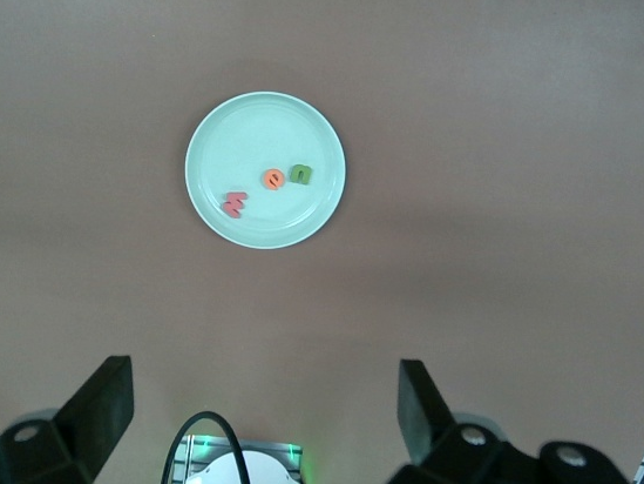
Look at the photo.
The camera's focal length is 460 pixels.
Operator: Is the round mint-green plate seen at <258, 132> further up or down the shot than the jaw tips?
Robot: Up.
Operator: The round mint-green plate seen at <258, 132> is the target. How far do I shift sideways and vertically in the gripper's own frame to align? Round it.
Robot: Left 4 centimeters; up 10 centimeters.
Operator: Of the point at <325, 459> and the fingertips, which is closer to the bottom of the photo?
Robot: The point at <325, 459>.
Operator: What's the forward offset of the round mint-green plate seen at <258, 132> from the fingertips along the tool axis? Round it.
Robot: 42 centimeters.
